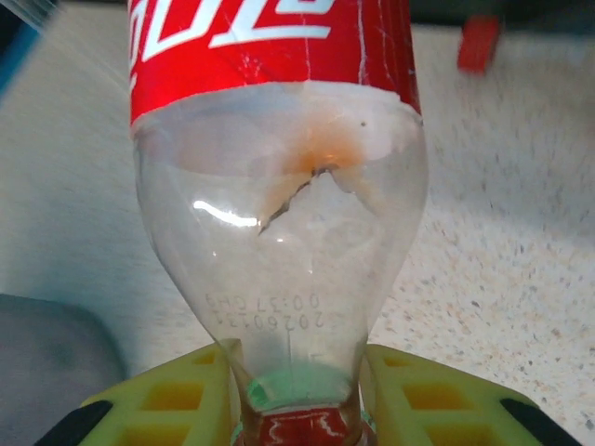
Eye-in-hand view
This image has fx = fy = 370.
Q1. Is the camera more than 4.7 cm away from the red-label bottle at pixel (279, 214)?
A1. Yes

Q2. How far away from the viewer does the surface at (58, 185) sit?
A2. ~38 cm

Q3. depth from camera for the surface at (541, 320)
A3. ~19 cm

Q4. Range to the surface at (296, 157)?
A4. ~7 cm

Q5. I'm trying to figure out how much farther back the surface at (138, 240) is than the surface at (235, 52). Any idea?
A5. ~25 cm

Q6. Let me know the depth of the surface at (171, 286).
A6. ~28 cm

Q7. Check: the surface at (279, 168) nearer than 10 cm to camera?
A7. Yes

Q8. Let me check the distance from the surface at (138, 240) to the red-label bottle at pixel (279, 214).
A8. ~28 cm

